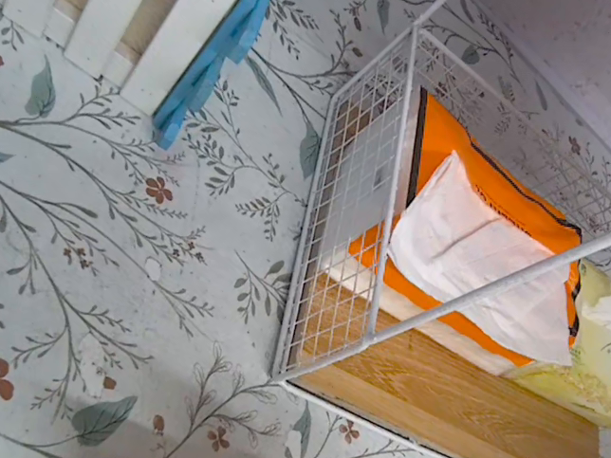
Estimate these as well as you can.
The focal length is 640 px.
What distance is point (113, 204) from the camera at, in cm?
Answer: Roughly 32.9cm from the viewpoint.
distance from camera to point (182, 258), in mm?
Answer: 339mm or so.
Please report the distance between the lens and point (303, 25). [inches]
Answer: Somewhere near 18.0in.
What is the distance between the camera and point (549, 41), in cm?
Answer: It's roughly 64.6cm from the lens.
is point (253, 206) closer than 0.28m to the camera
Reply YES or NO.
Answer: NO
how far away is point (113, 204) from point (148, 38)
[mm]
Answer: Around 75mm, point to point.
